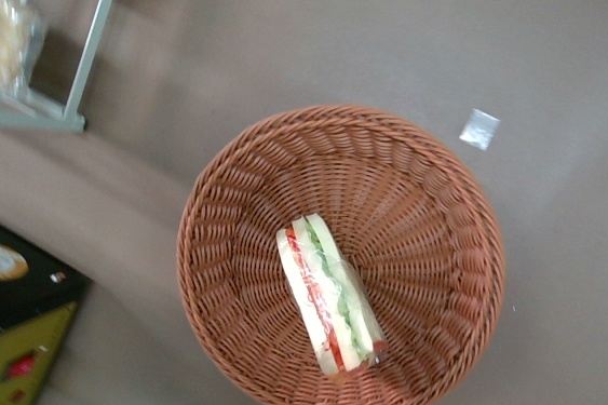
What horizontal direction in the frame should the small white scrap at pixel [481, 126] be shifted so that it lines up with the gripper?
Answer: left
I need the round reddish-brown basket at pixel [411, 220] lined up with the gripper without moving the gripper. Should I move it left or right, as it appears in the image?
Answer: left
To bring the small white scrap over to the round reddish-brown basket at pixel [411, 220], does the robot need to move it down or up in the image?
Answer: down
